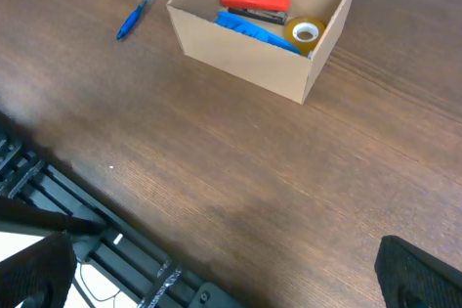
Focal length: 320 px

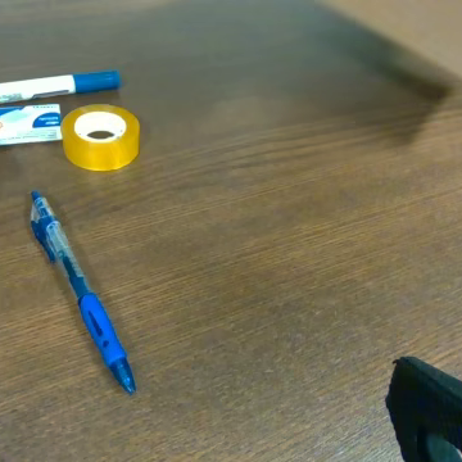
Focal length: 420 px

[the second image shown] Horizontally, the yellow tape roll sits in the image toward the left.
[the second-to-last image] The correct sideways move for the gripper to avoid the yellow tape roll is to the left.
